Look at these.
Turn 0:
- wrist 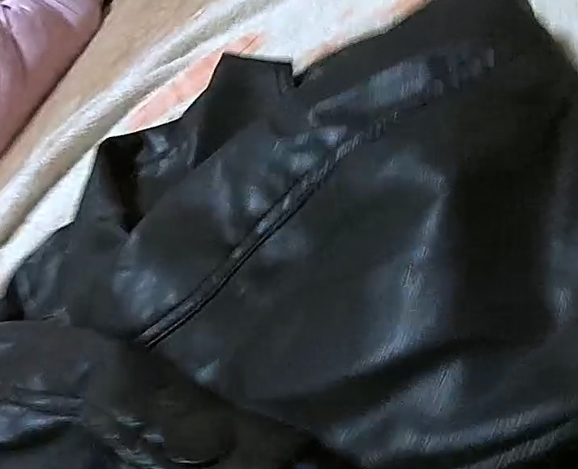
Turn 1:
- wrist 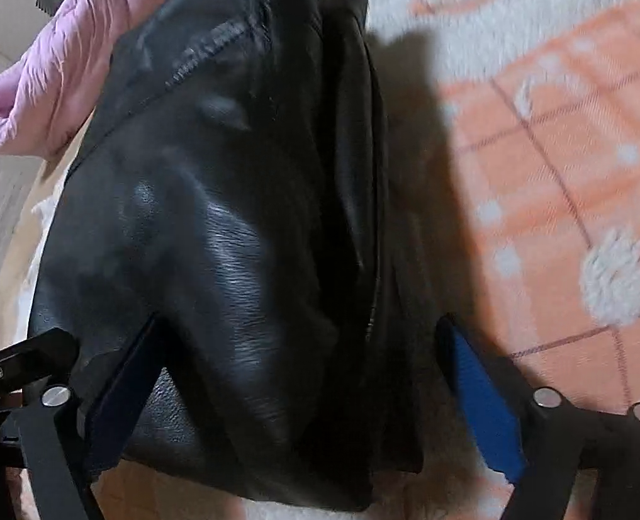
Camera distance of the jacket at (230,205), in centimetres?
10.5 cm
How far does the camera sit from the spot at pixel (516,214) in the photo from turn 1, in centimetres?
12.5 cm
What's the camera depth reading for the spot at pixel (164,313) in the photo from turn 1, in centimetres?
11.7 cm
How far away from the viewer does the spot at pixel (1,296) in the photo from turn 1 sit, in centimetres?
97.3 cm
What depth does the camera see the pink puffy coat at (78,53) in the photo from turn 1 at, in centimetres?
81.7 cm
